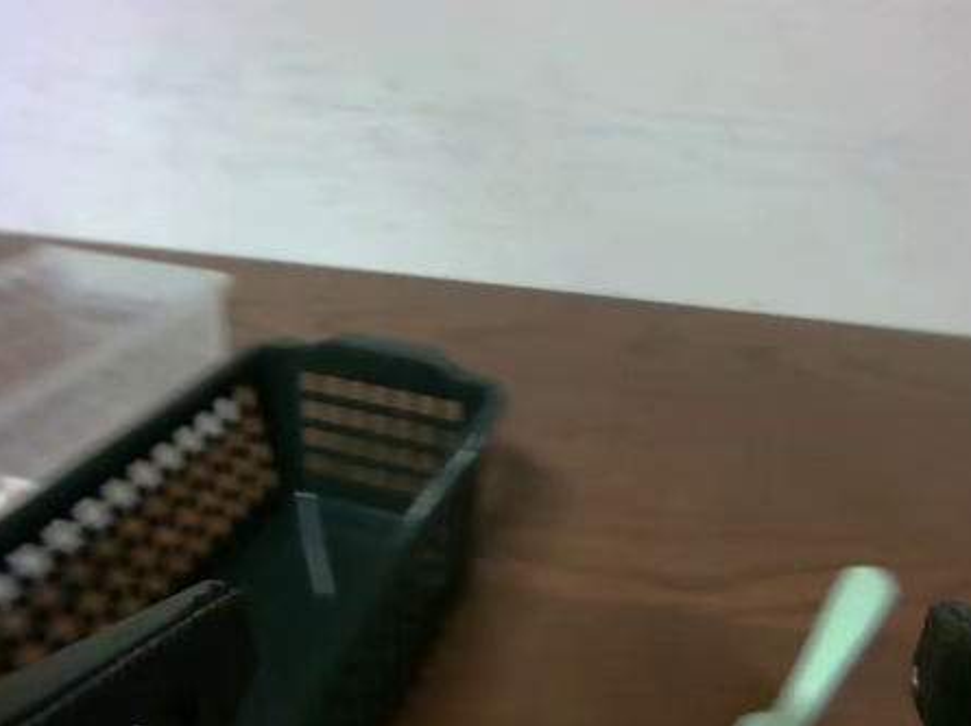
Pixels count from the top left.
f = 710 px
Input: Could you check if the basket at pixel <286, 489> is to the left or right of the white plastic utensil at pixel <834, 650> in this image?
Output: Left.
Input: which way does the white plastic utensil at pixel <834, 650> move in the image to get to the basket at pixel <286, 489>, up or down?
Output: Up.
